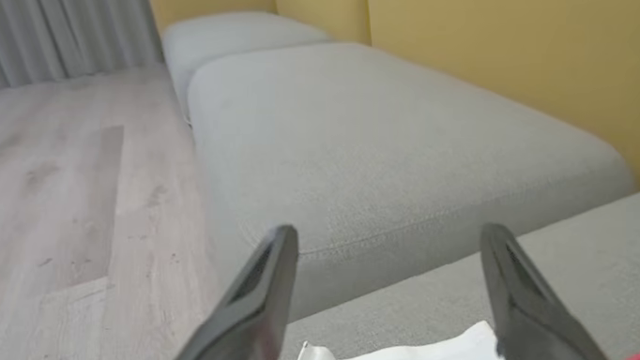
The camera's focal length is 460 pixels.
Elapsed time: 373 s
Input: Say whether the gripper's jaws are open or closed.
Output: The gripper's jaws are open.
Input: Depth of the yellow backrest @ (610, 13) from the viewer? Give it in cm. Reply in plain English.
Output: Close to 64.8 cm.
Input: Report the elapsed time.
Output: 373 s
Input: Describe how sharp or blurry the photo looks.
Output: Slightly blurry
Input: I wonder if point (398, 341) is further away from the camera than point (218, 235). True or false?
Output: false
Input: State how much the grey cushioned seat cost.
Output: Can't tell from the photo
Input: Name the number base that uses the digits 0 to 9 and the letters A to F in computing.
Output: Hexadecimal (base 16)
